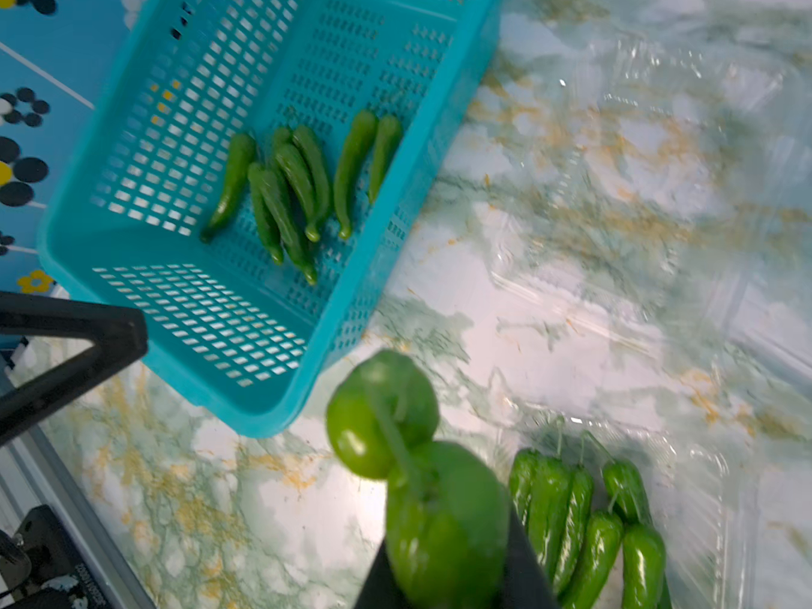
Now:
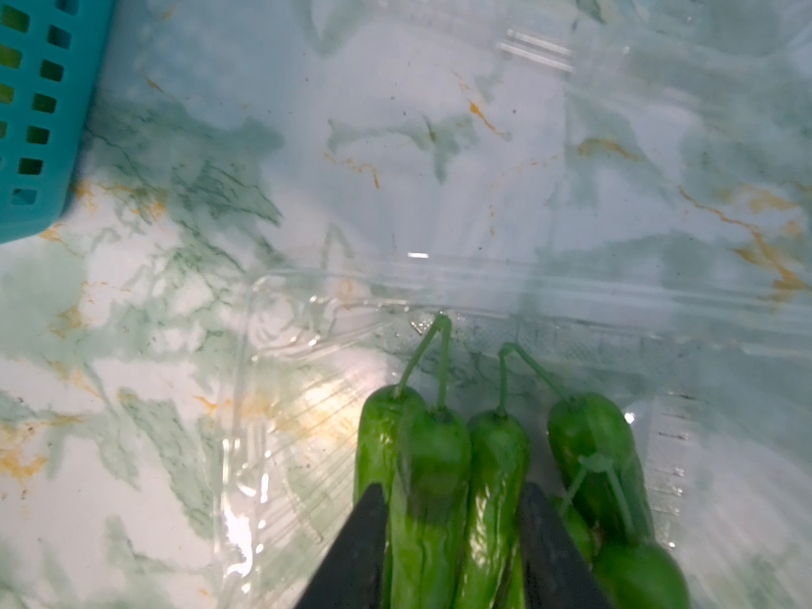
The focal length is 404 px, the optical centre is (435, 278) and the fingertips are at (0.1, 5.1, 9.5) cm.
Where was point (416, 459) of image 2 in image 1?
[545, 479]
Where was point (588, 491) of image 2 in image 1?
[621, 502]
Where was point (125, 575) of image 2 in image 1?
[354, 552]
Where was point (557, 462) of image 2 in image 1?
[606, 489]
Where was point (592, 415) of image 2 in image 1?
[622, 469]
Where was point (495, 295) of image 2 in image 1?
[576, 408]
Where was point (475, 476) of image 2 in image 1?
[570, 491]
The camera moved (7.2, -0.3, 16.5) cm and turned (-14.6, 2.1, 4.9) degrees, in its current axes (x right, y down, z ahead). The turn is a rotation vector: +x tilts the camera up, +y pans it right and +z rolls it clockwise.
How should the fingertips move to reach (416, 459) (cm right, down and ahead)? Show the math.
In image 1: (545, 479)
Lens distortion: small
Corrected for the turn = (545, 479) rotated by (14.6, -2.1, -4.9) degrees = (532, 353)
Parallax in x = 532 - 416 = 116 px
Pixels from centre = 532 - 435 = 97 px
Depth = (focal length × move right - pixels from centre × move ahead) / parallax = (404 × 7.2 - 97 × 16.5) / 116 = (2908.8 - 1600.5) / 116 = 1308.3 / 116 = 11.3 cm
Right of the camera ≈ -0.5 cm
Down from the camera ≈ 4.8 cm
From the fingertips = (right, down, depth) - fingertips = (-0.5, 4.8, 11.3) - (0.1, 5.1, 9.5) = (-0.6, -0.3, 1.8) cm
Between the fingers? no
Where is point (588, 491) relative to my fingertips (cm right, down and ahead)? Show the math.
In image 1: (621, 502)
Lens distortion: small, but non-square pixels can throw off triangulation
Estimated depth ≈ 11.5 cm
Right of the camera ≈ 4.3 cm
Down from the camera ≈ 5.7 cm
From the fingertips = (right, down, depth) - fingertips = (4.3, 5.7, 11.5) - (0.1, 5.1, 9.5) = (4.2, 0.6, 2.0) cm
Between the fingers? no
